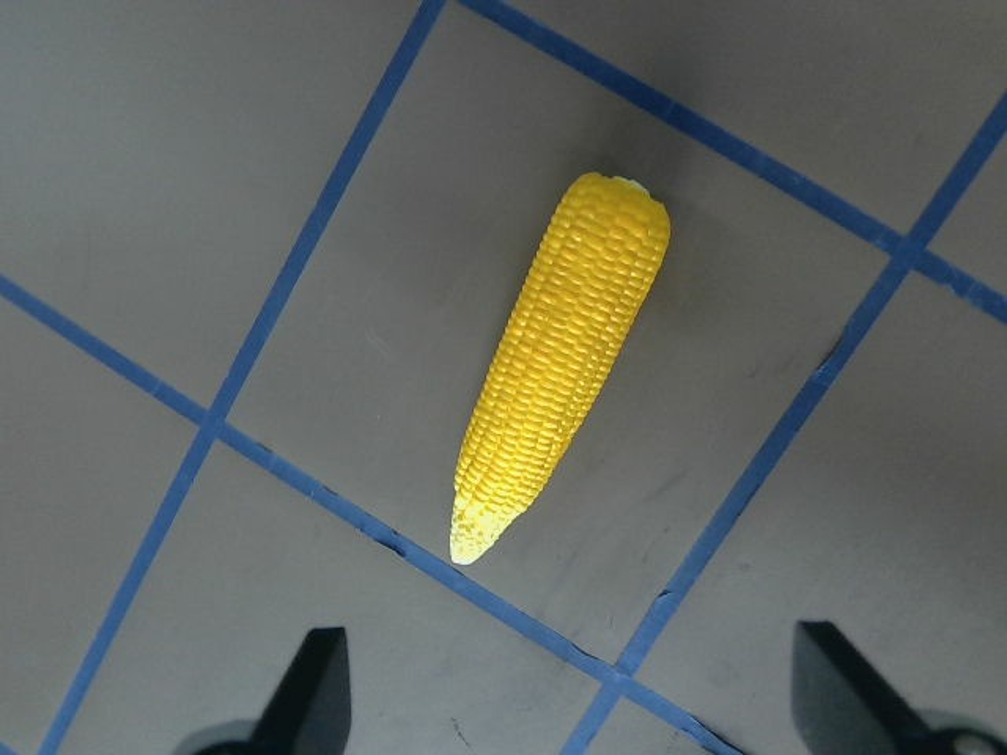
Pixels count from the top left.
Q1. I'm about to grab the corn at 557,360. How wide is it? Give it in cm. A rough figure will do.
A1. 5 cm

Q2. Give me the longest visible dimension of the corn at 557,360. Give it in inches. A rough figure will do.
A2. 7 in

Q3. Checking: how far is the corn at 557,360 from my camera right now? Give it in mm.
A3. 297 mm

